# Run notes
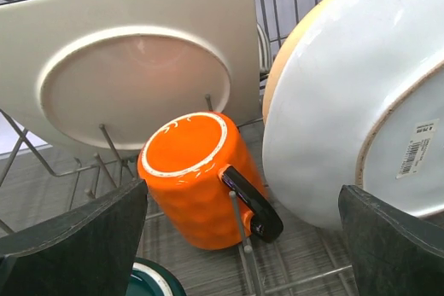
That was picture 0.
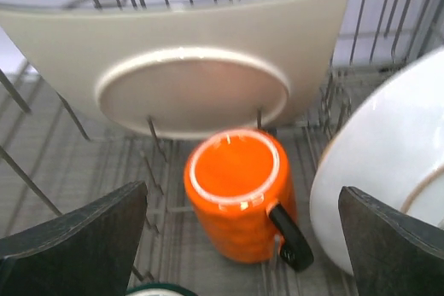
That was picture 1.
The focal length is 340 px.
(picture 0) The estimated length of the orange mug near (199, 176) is 11 centimeters.
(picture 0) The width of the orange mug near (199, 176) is 8 centimeters.
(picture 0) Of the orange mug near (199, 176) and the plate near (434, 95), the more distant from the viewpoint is the orange mug.
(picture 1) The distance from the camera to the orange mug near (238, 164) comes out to 26 centimeters.
